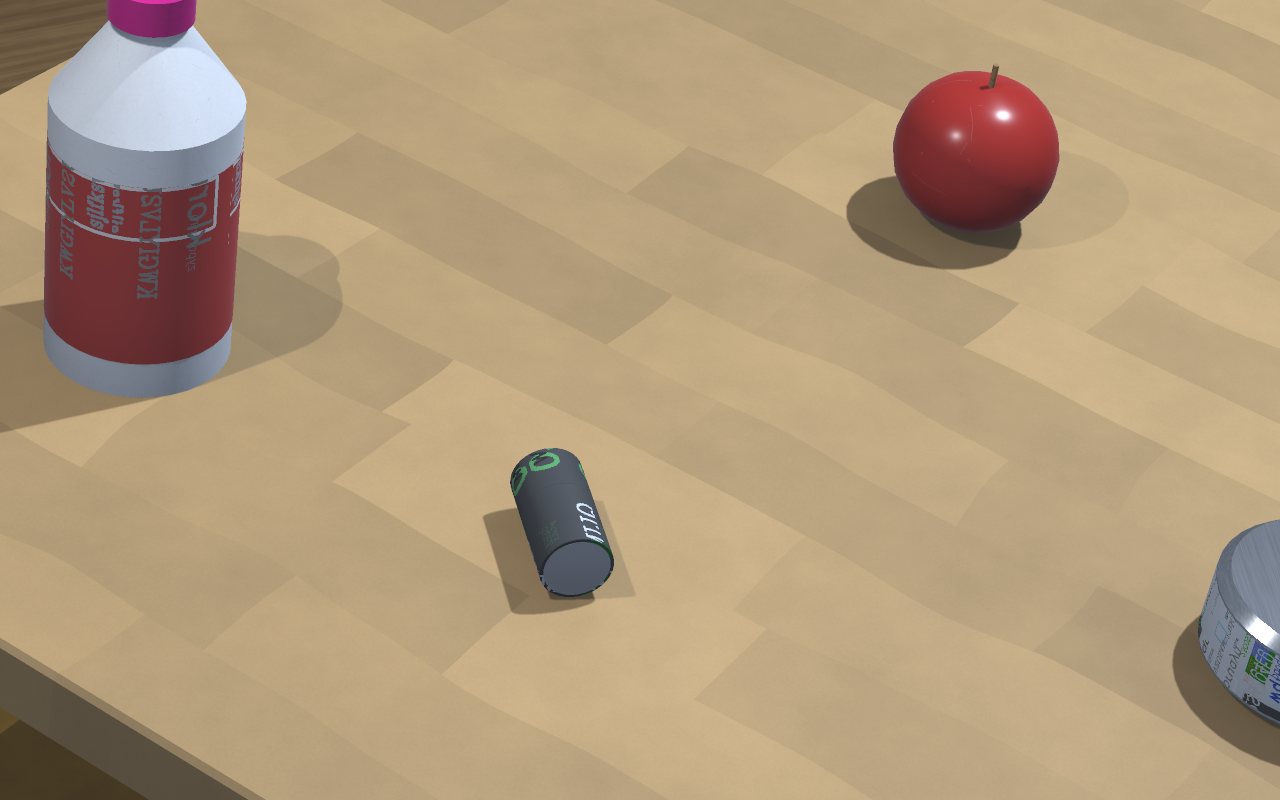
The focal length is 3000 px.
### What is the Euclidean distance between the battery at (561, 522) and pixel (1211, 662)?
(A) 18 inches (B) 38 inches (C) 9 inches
C

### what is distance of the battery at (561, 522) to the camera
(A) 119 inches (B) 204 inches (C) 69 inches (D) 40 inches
D

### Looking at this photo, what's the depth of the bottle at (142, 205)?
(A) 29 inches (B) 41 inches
B

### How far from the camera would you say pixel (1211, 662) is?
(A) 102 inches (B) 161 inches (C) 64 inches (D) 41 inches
D

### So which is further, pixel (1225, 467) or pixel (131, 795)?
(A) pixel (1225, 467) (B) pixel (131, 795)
B

